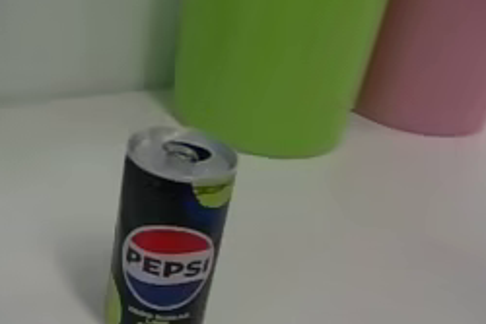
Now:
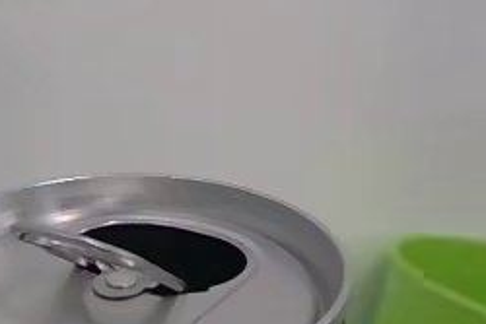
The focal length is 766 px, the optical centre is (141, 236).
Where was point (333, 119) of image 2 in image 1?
out of view
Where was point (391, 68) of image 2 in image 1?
out of view
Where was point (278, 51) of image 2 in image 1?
out of view
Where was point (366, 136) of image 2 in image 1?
out of view
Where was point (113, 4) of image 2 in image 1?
out of view
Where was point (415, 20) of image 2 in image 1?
out of view
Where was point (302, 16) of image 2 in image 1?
out of view
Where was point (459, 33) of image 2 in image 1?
out of view
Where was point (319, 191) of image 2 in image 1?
out of view
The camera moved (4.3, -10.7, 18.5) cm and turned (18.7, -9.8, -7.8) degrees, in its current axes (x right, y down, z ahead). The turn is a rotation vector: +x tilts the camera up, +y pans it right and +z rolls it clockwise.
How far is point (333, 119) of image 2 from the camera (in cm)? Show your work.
In image 1: out of view, so can't triangulate
Depth ≈ 39.3 cm
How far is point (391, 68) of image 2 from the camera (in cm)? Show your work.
In image 1: out of view, so can't triangulate
Depth ≈ 39.2 cm
